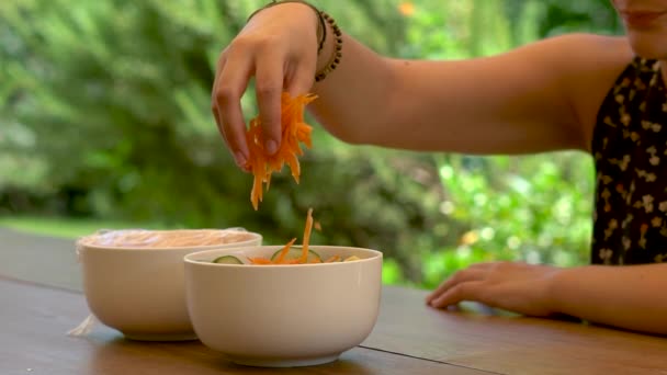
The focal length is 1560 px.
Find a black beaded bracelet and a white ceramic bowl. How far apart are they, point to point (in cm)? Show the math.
Black beaded bracelet: at (336, 49), depth ≈ 152.2 cm
White ceramic bowl: at (283, 305), depth ≈ 111.3 cm
Difference in the image plane ≈ 22.2 cm
Depth difference = 152.2 - 111.3 = 40.9 cm
Distance = √(difference in the image plane² + depth difference²) = √(22.2² + 40.9²) = 46.5 cm
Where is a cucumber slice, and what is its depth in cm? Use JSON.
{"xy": [297, 254], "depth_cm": 120.6}
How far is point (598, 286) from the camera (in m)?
1.373
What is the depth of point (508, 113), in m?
1.762
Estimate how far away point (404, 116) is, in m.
1.724
